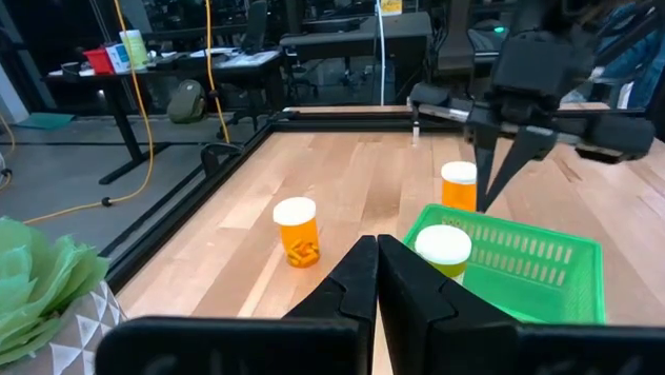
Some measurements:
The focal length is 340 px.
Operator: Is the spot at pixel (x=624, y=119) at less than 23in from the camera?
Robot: yes
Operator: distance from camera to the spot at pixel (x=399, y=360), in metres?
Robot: approx. 0.077m
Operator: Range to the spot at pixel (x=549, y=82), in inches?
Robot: approx. 9.6in
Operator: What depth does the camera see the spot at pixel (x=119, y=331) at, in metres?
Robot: approx. 0.036m
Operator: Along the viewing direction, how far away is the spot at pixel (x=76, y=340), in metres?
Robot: approx. 0.176m
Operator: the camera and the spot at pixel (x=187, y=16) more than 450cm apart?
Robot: no
